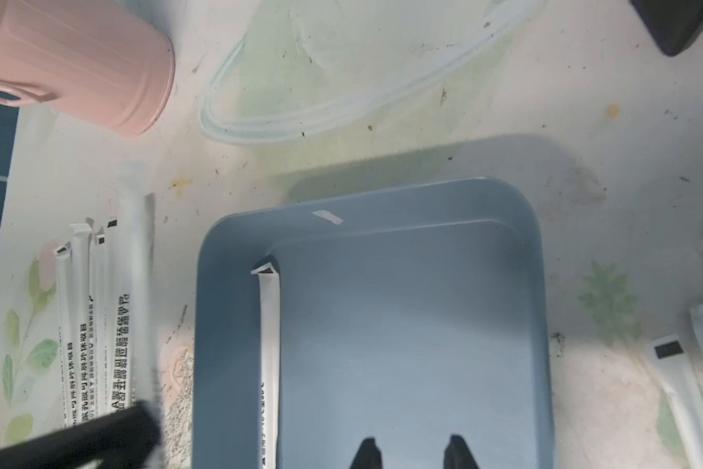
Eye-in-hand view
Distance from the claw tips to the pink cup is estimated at 31 centimeters.
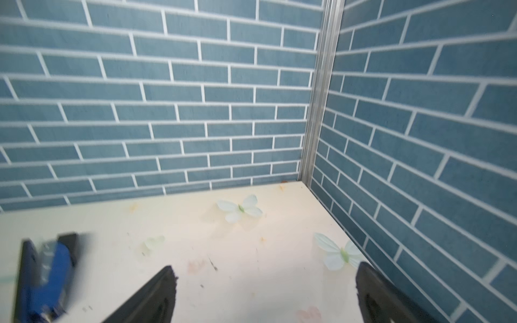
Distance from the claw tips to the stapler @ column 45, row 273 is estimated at 37 centimeters.
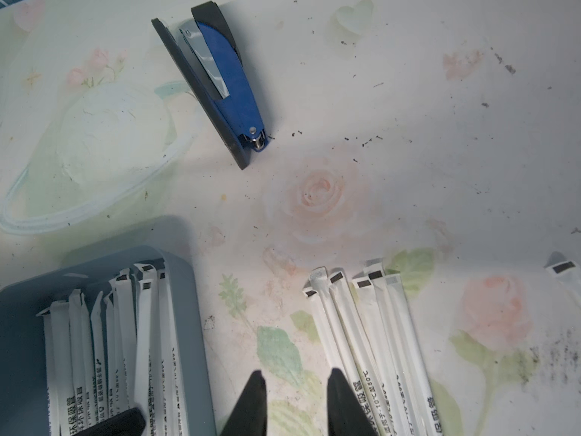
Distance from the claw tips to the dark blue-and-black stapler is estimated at 22 centimeters.
